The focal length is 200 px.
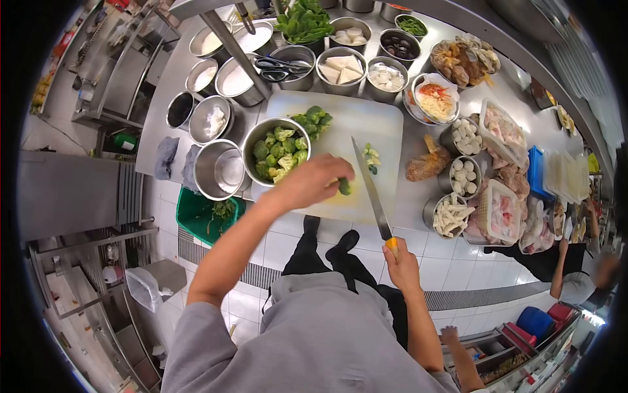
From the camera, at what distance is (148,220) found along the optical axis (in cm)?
135.5

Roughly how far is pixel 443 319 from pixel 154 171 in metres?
2.205

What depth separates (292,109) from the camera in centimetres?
53.1

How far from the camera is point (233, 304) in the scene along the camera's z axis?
1.416 metres

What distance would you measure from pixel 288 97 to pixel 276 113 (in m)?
0.062

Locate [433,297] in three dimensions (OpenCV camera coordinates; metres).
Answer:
(0.917, 0.873, 1.331)

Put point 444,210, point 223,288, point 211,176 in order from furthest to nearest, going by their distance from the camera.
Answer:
point 211,176, point 444,210, point 223,288

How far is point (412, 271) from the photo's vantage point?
1.336 feet

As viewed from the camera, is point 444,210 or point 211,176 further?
point 211,176

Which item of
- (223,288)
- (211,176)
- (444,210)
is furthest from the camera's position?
(211,176)

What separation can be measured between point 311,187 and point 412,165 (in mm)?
339

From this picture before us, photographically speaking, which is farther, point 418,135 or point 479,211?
point 418,135

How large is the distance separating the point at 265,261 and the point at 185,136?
1.053m

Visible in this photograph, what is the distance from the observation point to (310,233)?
127.0 cm

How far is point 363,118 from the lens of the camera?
20.58 inches

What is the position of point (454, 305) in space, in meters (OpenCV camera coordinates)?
(1.166, 1.000, 1.295)

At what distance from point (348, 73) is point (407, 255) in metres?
0.487

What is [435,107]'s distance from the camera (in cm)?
44.3

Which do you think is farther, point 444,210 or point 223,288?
point 444,210

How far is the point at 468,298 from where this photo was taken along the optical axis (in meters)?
1.304

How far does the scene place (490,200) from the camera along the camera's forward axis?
0.405 meters

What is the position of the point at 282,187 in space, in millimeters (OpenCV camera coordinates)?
(-66, -9, 323)

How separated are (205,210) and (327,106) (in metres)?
1.003
